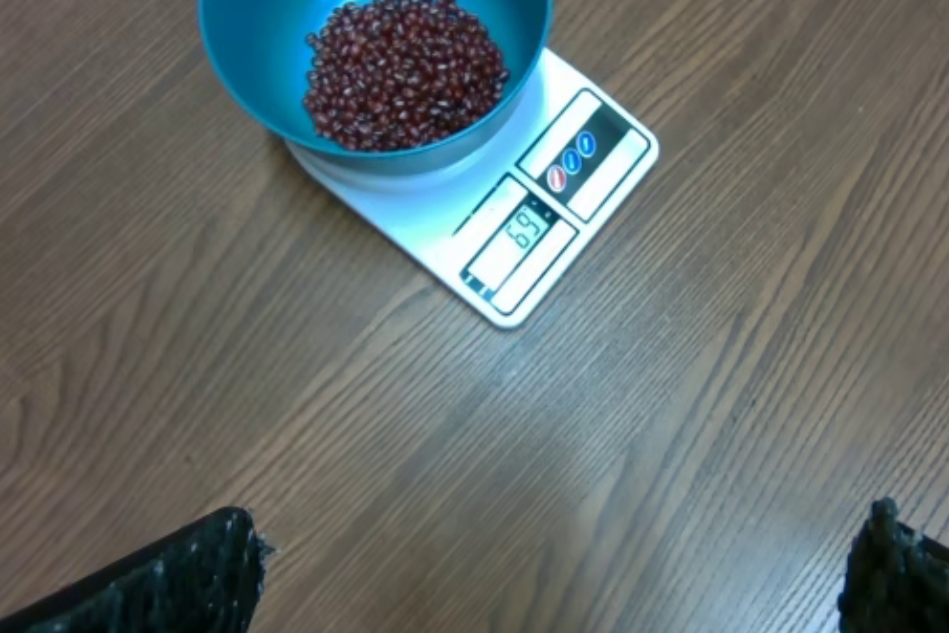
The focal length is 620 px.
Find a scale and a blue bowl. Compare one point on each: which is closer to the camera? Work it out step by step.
Scale: at (494, 218), depth ≈ 36.2 cm
Blue bowl: at (261, 14), depth ≈ 32.1 cm
Compare the depths: 32.1 < 36.2
Answer: blue bowl
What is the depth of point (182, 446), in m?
0.349
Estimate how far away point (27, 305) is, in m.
0.359
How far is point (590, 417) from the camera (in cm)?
36.6
